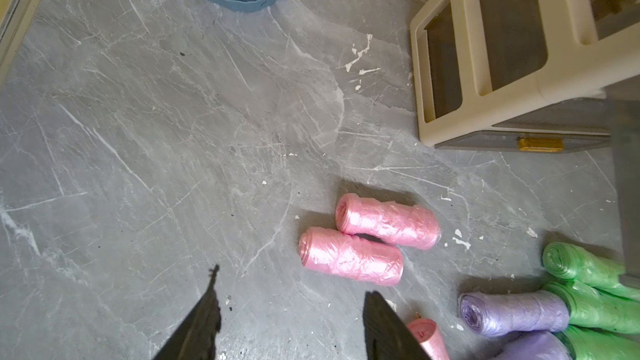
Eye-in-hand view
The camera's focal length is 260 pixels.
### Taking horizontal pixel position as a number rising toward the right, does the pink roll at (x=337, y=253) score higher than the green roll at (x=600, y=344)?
no

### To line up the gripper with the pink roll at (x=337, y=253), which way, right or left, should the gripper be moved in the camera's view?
right

